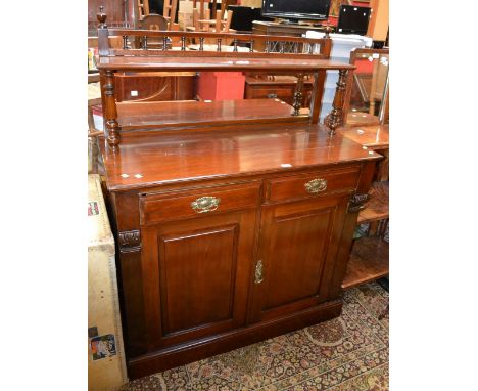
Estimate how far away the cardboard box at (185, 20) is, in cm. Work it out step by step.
Edge pixels: (184, 12), (184, 30)
Real span: about 29.1 cm
Span in the image = 30 - 12 = 18 px
Focal length: about 370 px
Depth = focal length * real span / span in the image = 370 * 29.1 / 18 = 598.2 cm
